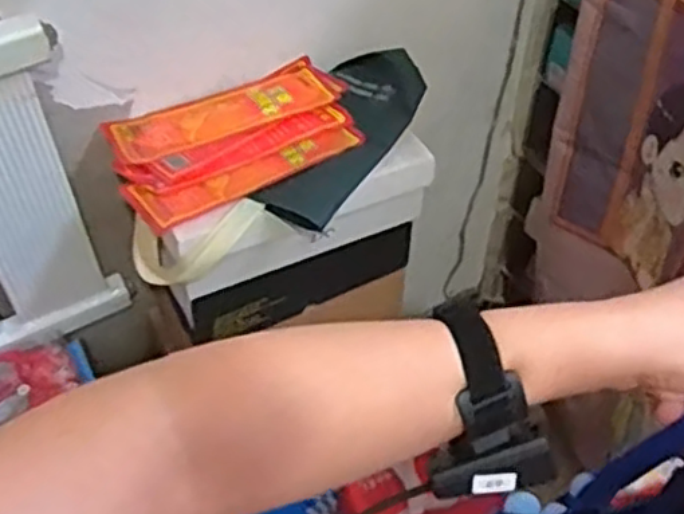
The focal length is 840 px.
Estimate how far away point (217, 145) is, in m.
1.009
